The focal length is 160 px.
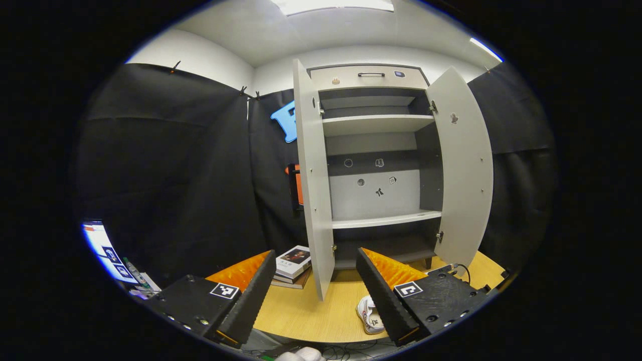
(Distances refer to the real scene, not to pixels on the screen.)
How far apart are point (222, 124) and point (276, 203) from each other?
693mm

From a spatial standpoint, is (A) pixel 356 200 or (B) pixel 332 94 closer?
(B) pixel 332 94

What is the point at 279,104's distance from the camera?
1.03 meters

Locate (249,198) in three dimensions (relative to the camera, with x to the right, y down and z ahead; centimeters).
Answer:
(-46.7, 12.9, 98.8)

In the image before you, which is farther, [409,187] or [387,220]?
[409,187]

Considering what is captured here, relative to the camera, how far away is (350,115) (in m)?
0.75

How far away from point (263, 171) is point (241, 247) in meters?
0.60

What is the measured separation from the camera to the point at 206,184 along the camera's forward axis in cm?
71.7

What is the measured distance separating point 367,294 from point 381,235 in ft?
1.21

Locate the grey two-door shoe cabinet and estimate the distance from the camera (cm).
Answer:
(381, 165), 75.9 cm

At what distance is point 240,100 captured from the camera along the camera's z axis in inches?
36.88

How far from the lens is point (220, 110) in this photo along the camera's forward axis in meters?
0.79

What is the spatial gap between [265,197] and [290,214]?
0.22 meters

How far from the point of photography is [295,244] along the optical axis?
1051 millimetres

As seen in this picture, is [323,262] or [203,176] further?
[203,176]

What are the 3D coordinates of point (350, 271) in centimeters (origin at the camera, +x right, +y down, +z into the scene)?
(14.4, 47.8, 63.3)

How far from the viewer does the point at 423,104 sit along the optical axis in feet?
1.68

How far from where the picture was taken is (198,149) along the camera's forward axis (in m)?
0.67
